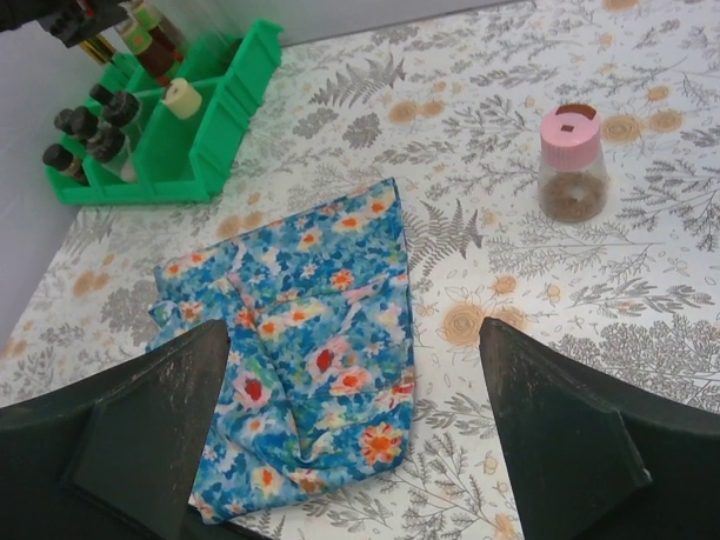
**Question:** Quick one: depth of the point at (258, 150)?
(A) 27.7 inches
(B) 56.1 inches
**Answer:** A

**Question:** Compute the depth of the point at (230, 306) in camera coordinates.
(A) 21.5 inches
(B) 14.1 inches
**Answer:** A

**Question:** Is distance camera to the point at (387, 177) smaller than 10 inches?
(A) No
(B) Yes
**Answer:** A

